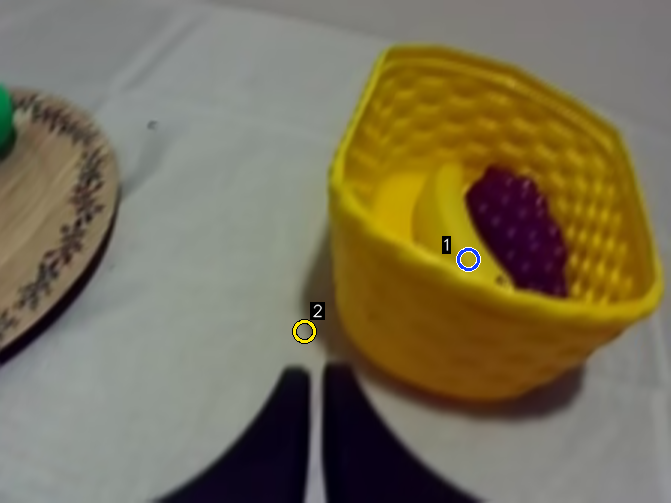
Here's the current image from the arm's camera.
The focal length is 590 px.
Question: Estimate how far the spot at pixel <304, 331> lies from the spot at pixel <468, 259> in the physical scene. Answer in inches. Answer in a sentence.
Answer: The real-world distance between the spot at pixel <468, 259> and the spot at pixel <304, 331> is approximately 4.2 inches.

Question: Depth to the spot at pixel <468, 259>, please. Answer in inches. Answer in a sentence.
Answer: From the lens, the spot at pixel <468, 259> is about 13.7 inches away.

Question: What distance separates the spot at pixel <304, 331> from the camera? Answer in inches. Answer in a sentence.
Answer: The spot at pixel <304, 331> has a depth from the camera of 12.8 inches.

